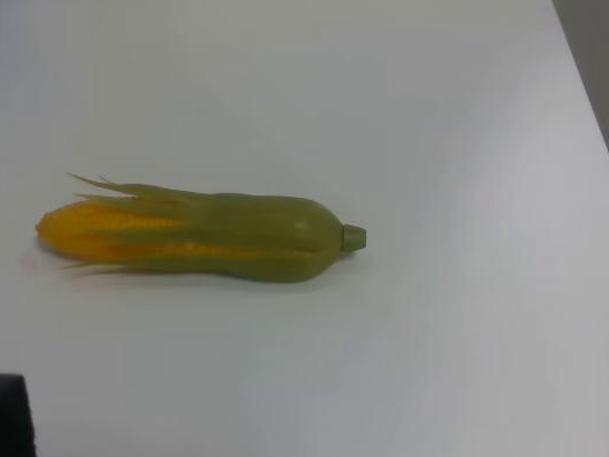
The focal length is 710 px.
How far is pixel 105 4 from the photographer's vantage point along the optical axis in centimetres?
61.2

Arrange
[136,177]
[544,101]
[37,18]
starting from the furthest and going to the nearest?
[37,18]
[544,101]
[136,177]

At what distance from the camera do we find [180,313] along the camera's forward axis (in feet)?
1.403

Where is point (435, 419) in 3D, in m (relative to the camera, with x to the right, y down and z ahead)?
(0.072, 0.105, 0.386)

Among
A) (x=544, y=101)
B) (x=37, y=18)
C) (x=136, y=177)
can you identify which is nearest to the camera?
(x=136, y=177)

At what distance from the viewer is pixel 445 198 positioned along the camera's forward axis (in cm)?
48.2

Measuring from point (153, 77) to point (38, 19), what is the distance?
0.124 meters

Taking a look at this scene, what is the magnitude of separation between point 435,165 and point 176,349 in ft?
0.725

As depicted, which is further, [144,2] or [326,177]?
[144,2]

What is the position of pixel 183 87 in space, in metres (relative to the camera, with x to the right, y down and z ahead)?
(-0.093, -0.108, 0.549)

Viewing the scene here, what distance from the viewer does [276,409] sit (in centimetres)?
38.9

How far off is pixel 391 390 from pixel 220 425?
9.7cm

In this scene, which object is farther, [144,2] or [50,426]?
[144,2]

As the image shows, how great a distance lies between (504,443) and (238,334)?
0.161 metres

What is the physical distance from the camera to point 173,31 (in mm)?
589

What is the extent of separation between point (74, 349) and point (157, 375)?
52 mm

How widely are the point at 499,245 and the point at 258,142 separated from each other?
0.184 m

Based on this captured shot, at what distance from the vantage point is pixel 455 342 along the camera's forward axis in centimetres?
41.4

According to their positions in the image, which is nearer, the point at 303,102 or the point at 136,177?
the point at 136,177

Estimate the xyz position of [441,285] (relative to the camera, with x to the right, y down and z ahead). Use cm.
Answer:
(8.5, 3.5, 43.9)

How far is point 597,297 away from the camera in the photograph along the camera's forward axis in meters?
0.432

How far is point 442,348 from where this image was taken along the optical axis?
16.23 inches

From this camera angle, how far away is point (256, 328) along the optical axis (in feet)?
1.382
